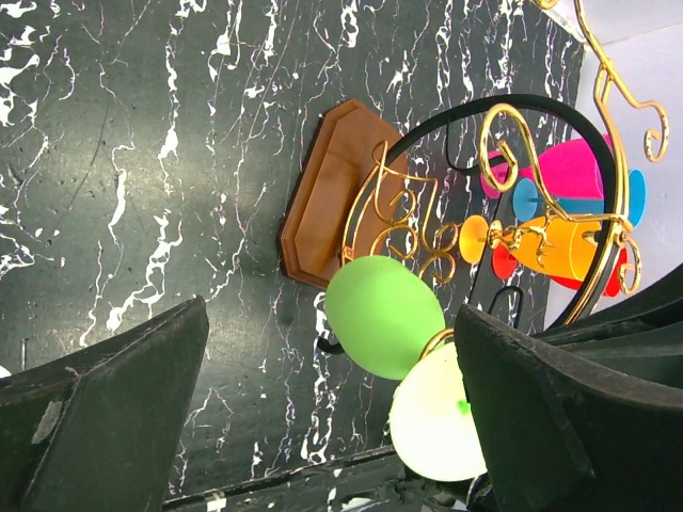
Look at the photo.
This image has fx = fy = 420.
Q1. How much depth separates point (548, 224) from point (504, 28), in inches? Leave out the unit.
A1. 4.9

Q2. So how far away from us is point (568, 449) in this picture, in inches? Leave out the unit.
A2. 3.0

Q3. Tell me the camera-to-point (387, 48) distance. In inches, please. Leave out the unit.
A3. 20.0

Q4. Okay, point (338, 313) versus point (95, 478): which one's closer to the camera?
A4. point (95, 478)

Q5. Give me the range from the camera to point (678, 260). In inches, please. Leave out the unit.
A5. 26.4

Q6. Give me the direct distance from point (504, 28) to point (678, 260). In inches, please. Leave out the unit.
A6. 18.4

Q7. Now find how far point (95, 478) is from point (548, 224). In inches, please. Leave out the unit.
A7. 21.2

